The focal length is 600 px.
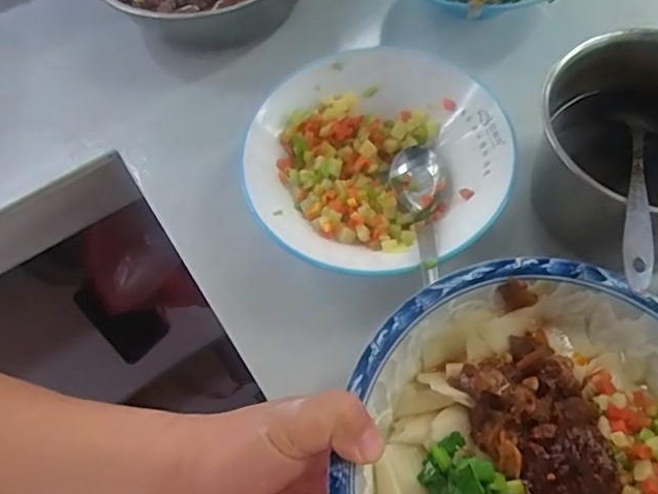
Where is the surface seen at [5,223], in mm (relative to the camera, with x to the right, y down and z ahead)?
(-281, -22, 550)

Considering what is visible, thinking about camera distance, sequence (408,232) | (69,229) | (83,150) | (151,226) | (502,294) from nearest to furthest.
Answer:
(502,294), (408,232), (83,150), (69,229), (151,226)

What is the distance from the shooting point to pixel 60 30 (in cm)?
60.3

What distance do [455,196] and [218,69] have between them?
0.268 metres

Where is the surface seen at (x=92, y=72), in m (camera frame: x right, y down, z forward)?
(-0.225, -0.168, 0.582)

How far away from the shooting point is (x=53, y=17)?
0.613 meters

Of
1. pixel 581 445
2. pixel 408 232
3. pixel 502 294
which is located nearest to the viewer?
pixel 581 445

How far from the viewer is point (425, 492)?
32.2 cm

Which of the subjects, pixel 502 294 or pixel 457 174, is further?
pixel 457 174

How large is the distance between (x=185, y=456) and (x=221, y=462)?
0.020 meters

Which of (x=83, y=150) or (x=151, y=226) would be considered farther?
(x=151, y=226)

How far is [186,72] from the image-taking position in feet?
1.841

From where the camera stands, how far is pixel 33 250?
1.980ft

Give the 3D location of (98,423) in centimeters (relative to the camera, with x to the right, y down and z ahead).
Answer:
(-12.2, 9.3, 33.9)

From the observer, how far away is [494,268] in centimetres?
34.5

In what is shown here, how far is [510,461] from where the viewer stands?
31.3cm

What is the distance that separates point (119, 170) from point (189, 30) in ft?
0.489

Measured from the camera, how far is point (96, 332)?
1.016m

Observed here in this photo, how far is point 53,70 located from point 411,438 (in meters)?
0.481

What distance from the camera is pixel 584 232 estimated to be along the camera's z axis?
0.434m

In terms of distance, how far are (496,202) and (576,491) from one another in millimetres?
183

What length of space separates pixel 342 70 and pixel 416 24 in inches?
5.55

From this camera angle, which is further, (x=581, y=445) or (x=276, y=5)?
(x=276, y=5)
